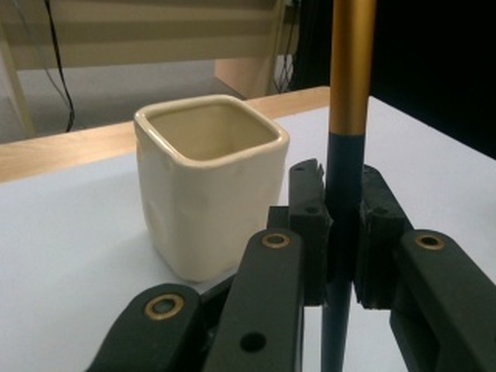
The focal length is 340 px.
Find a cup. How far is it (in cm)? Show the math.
Pixel: (211, 148)
Opposite edges: (207, 96), (226, 270)
Size in pixels = √((226 − 207)² + (270 − 96)²) = 175 px
True size ≈ 12.8 cm
Depth = focal length × true size / size in pixels = 340 × 12.8 / 175 = 24.9 cm
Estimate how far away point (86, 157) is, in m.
0.370
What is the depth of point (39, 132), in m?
1.483
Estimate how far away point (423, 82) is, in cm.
113.7
